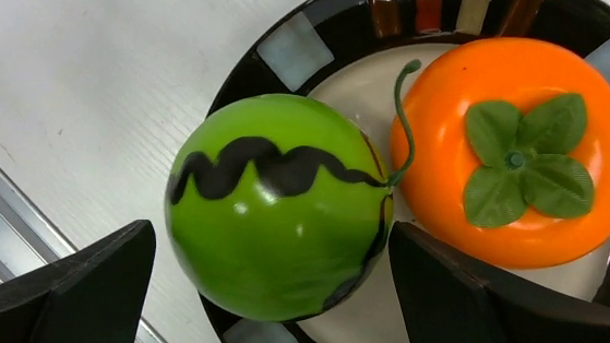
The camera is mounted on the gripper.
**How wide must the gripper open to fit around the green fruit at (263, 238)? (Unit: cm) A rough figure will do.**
7 centimetres

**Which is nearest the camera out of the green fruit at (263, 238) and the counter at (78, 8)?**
The green fruit

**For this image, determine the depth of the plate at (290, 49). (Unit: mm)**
194 millimetres

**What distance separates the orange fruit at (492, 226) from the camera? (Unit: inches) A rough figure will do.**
6 inches

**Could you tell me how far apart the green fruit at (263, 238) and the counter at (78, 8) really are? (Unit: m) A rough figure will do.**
0.18 metres

